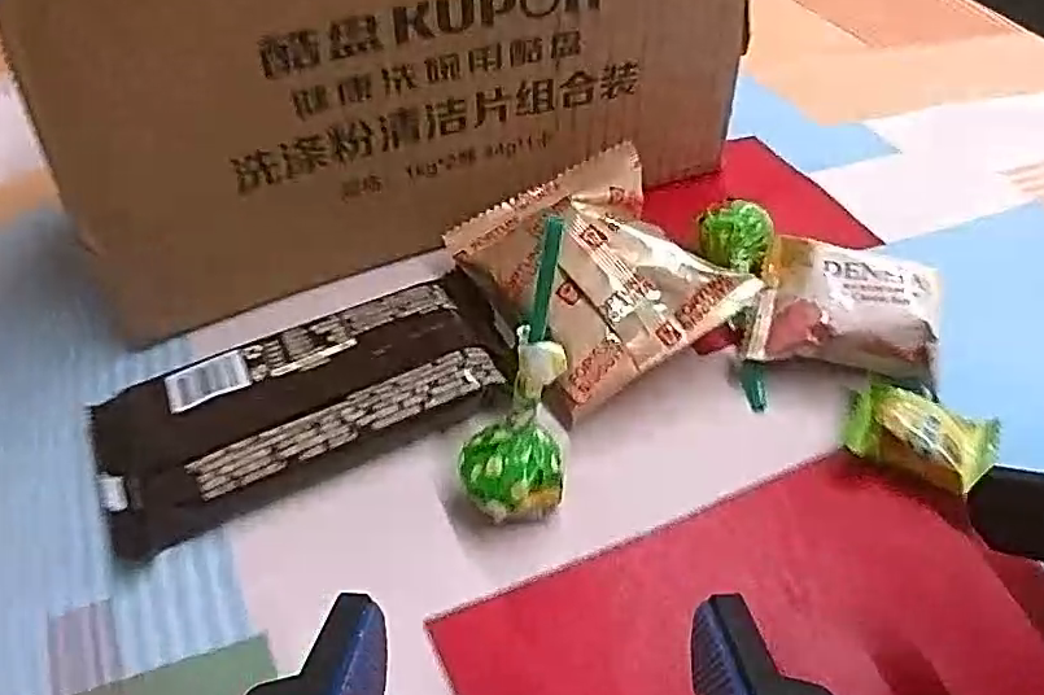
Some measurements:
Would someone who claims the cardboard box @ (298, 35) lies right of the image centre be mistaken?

Yes

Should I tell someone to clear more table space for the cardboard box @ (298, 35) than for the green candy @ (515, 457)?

Yes

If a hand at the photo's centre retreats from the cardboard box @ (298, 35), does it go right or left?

Right

